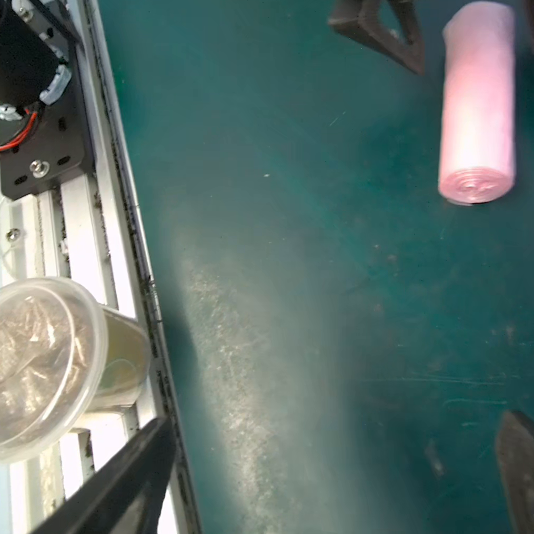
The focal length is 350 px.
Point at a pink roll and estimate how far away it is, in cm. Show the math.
Pixel: (476, 129)
Edge pixels: (475, 202), (482, 1)
Apparent size = sqrt((482 - 475)^2 + (202 - 1)^2) = 201 px
True size: about 13.2 cm
Distance from the camera = focal length * true size / apparent size = 350 * 13.2 / 201 = 23.0 cm
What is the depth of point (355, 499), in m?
0.18
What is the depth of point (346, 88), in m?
0.28
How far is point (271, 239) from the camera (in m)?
0.24
